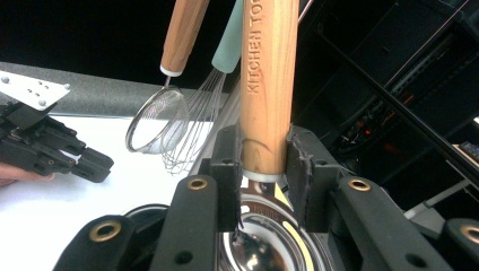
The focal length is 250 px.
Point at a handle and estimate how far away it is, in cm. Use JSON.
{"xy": [270, 19], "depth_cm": 9.6}
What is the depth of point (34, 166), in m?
0.278
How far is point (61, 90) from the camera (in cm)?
29.6
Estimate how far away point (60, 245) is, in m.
0.308
